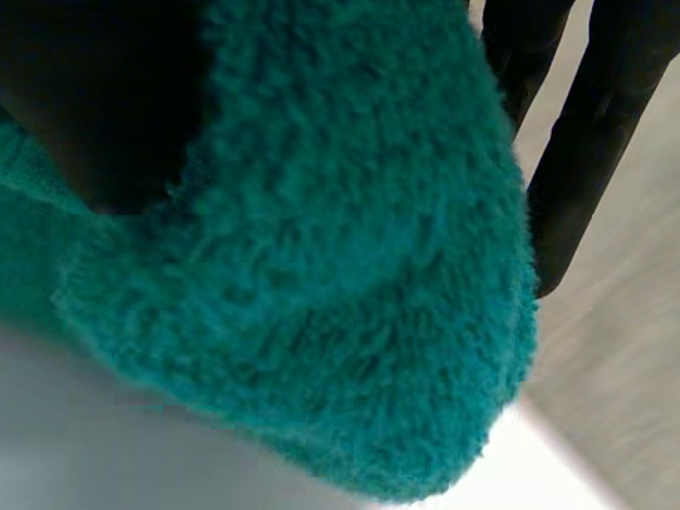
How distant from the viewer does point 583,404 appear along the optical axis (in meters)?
0.547

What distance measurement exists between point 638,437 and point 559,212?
0.484 meters

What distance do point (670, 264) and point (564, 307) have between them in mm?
102

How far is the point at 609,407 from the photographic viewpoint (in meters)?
0.535

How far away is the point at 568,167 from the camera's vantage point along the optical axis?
0.122 m

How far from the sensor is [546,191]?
12.5 centimetres

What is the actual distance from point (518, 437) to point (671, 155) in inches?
11.88

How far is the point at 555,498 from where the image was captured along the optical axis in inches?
16.68

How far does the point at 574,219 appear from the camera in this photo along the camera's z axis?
125mm

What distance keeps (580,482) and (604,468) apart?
0.029 metres

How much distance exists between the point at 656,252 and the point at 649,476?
0.664 feet

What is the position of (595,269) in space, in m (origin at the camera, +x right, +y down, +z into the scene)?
(0.248, 0.014, 0.566)

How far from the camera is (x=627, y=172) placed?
1.858ft

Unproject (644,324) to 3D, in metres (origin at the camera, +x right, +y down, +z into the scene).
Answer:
(0.281, 0.064, 0.533)

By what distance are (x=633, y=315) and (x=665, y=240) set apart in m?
0.075

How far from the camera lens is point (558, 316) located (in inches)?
22.67

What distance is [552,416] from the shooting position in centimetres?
56.0

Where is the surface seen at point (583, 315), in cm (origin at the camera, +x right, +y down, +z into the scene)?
(23.6, 5.9, 56.3)
